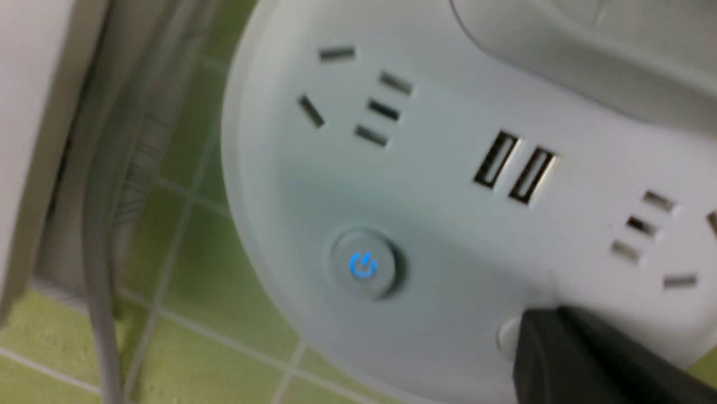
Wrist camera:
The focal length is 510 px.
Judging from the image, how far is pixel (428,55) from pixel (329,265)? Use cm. 5.2 centimeters
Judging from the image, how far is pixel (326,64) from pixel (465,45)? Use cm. 2.9 centimeters
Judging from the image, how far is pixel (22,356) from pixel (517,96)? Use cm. 17.7 centimeters
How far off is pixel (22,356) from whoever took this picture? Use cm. 17.2 centimeters
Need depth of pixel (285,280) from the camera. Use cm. 12.4 centimeters
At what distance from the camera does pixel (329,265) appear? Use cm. 12.0 centimeters
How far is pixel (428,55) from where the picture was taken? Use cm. 10.6 centimeters
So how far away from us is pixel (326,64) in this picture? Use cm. 10.8 centimeters
